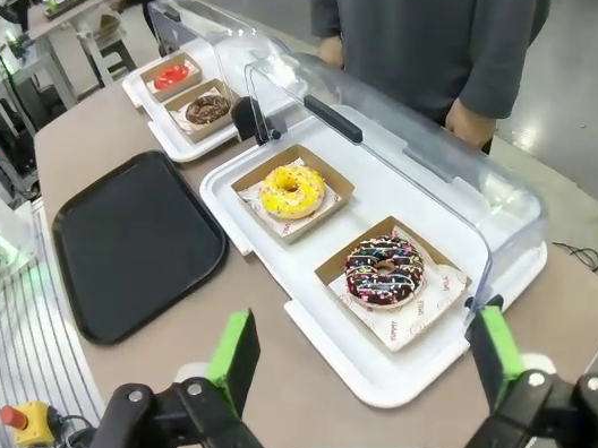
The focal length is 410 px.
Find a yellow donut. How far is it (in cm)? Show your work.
Pixel: (292, 191)
Opposite edges: (261, 192), (324, 192)
Apparent size = 324 − 261 = 63 px
True size ≈ 9.1 cm
Distance from the camera = focal length × true size ÷ apparent size = 410 × 9.1 ÷ 63 = 59.2 cm
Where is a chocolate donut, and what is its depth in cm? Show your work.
Pixel: (385, 268)
Opposite edges: (347, 281), (423, 262)
Apparent size = √((423 − 347)² + (281 − 262)²) = 78 px
True size ≈ 9.1 cm
Distance from the camera = focal length × true size ÷ apparent size = 410 × 9.1 ÷ 78 = 47.8 cm
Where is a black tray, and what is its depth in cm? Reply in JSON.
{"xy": [138, 242], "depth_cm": 58.0}
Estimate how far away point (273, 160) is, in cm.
63.1
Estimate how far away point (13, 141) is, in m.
1.924
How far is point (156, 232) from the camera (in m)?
0.591
